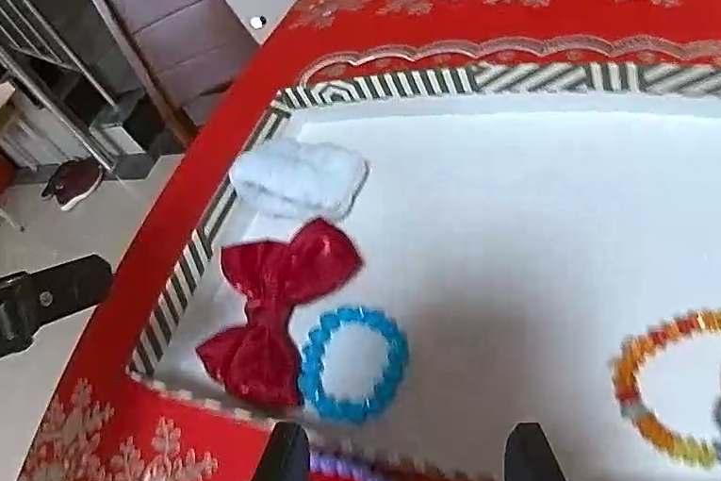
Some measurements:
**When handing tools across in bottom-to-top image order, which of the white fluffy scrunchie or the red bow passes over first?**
the red bow

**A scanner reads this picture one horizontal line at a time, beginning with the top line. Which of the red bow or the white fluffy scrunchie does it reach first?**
the white fluffy scrunchie

